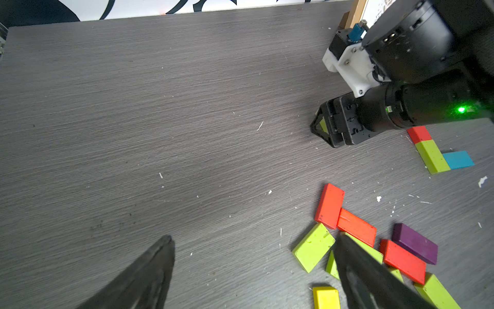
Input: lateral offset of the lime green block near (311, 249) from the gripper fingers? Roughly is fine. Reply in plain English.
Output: The arm's lateral step to align the jaws with the lime green block near (311, 249) is 8 centimetres to the right.
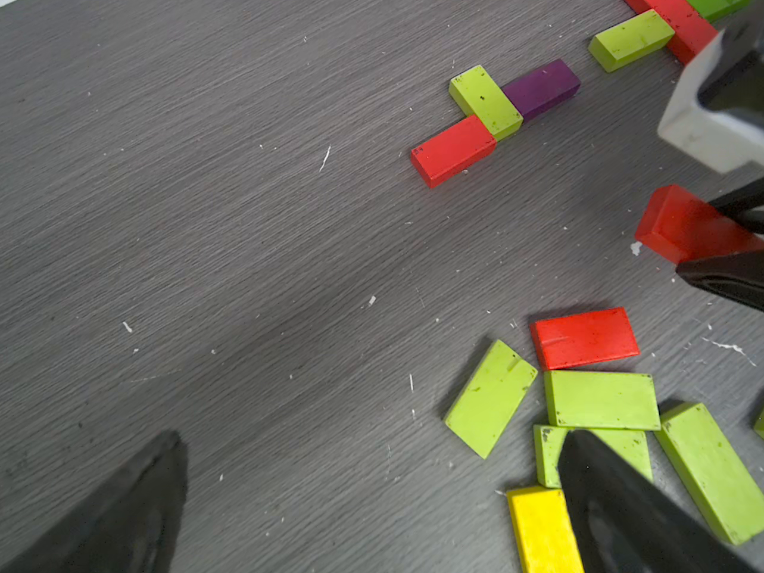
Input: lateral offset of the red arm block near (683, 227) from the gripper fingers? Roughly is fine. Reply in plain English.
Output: The arm's lateral step to align the jaws with the red arm block near (683, 227) is 16 centimetres to the right.
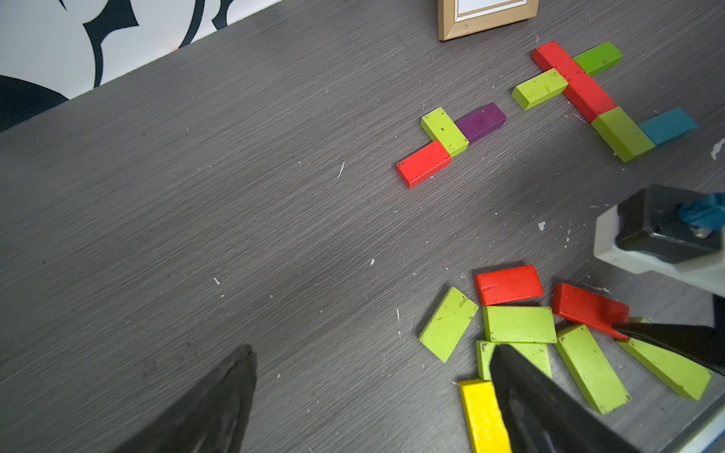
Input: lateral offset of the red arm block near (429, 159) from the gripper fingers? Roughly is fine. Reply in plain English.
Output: The arm's lateral step to align the jaws with the red arm block near (429, 159) is 7 centimetres to the right.
